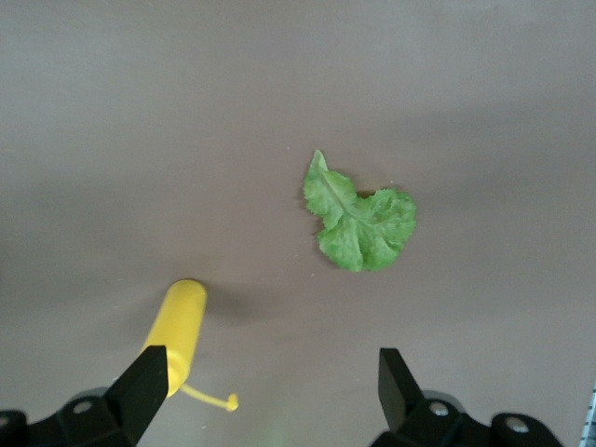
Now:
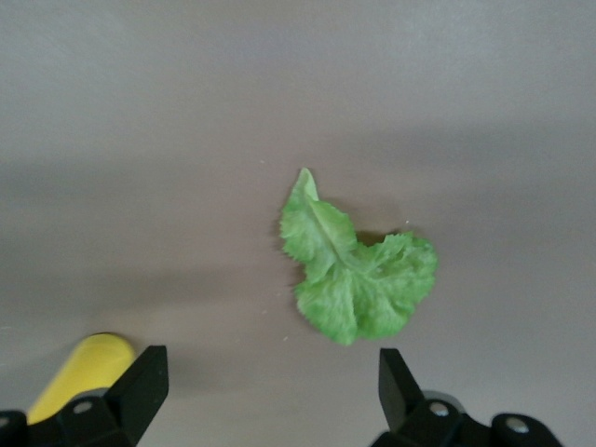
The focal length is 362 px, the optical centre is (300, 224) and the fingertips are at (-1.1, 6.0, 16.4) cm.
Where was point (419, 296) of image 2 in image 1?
[406, 235]
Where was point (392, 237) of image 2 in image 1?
[380, 191]
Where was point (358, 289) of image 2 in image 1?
[361, 233]
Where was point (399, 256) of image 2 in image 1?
[387, 206]
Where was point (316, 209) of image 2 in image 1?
[327, 177]
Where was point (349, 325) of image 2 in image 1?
[357, 257]
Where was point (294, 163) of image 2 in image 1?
[310, 147]
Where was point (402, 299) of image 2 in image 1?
[394, 238]
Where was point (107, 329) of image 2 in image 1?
[187, 276]
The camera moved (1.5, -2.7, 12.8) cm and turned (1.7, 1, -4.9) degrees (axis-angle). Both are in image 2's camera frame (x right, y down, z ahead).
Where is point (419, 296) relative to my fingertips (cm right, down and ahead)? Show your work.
Same point in image 1: (406, 235)
Lens distortion: small
Corrected for the turn = (406, 235) rotated by (-1.7, -1, 4.9) degrees = (398, 254)
Shift in y = 254 - 296 = -42 px
Pixels from centre = 254 - 224 = 30 px
Depth = (focal length · move down - pixels from centre · move ahead) / shift = (362 · (-2.7) - 30 · 12.8) / (-42) = (-977.4 - 384) / (-42) = -1361.4 / (-42) = 32.4 cm
Right of the camera = (x - centre x) · depth / focal length = (419 - 300) · 32.4 / 362 = 10.7 cm
Down from the camera = (y - centre y) · depth / focal length = (296 - 224) · 32.4 / 362 = 6.4 cm
Offset = (right, down, depth) - fingertips = (10.7, 6.4, 32.4) - (-1.1, 6.0, 16.4) = (11.8, 0.4, 16.0) cm
Between the fingers? no
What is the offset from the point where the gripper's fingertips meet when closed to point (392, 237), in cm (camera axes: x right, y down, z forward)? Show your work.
Same point in image 1: (380, 191)
Lens distortion: small
Corrected for the turn = (380, 191) rotated by (-1.7, -1, 4.9) degrees = (375, 209)
Shift in y = 209 - 237 = -28 px
Pixels from centre = 209 - 224 = -15 px
Depth = (focal length · move down - pixels from centre · move ahead) / shift = (362 · (-2.7) - (-15) · 12.8) / (-28) = (-977.4 - (-192)) / (-28) = -785.4 / (-28) = 28.1 cm
Right of the camera = (x - centre x) · depth / focal length = (392 - 300) · 28.1 / 362 = 7.1 cm
Down from the camera = (y - centre y) · depth / focal length = (237 - 224) · 28.1 / 362 = 1.0 cm
Offset = (right, down, depth) - fingertips = (7.1, 1.0, 28.1) - (-1.1, 6.0, 16.4) = (8.2, -5.0, 11.7) cm
Between the fingers? no
